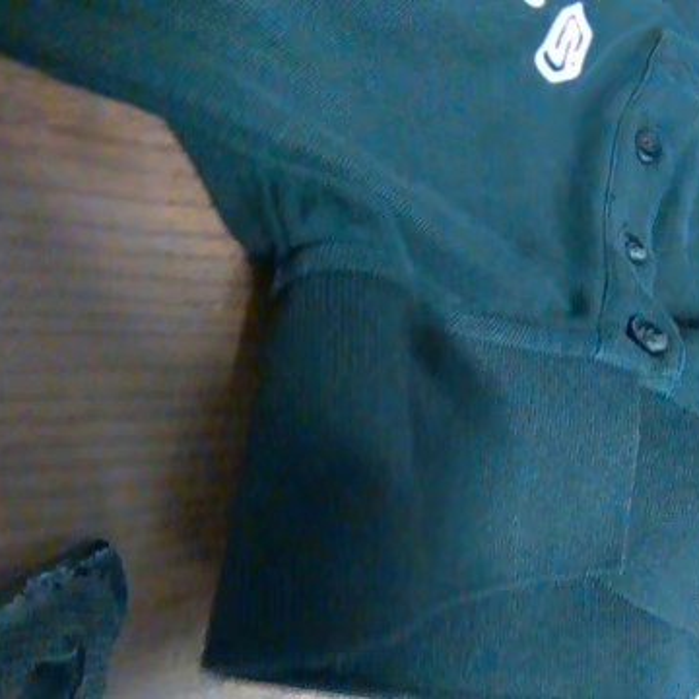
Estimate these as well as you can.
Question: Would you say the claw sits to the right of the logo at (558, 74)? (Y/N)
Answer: N.

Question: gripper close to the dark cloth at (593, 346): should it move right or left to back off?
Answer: Left.

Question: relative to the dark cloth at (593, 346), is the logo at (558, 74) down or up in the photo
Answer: Up.

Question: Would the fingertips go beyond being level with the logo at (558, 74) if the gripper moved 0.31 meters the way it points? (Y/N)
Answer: Y.

